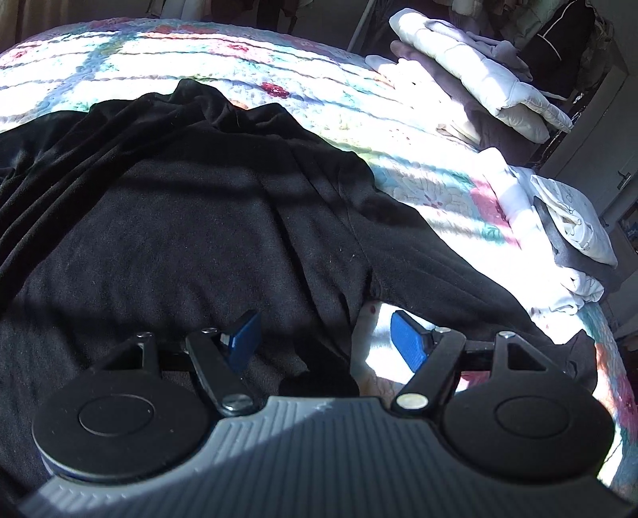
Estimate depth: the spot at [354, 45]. It's roughly 1.05 meters from the lens.
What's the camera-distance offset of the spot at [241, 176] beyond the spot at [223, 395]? Just about 0.19 meters.
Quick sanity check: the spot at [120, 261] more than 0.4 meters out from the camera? No
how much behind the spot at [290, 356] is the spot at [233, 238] Looks like 0.04 meters.
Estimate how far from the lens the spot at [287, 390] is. 0.16 meters from the camera.
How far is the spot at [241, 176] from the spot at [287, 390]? They're about 0.18 meters apart.
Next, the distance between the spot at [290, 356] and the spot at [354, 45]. Close to 1.28 meters.
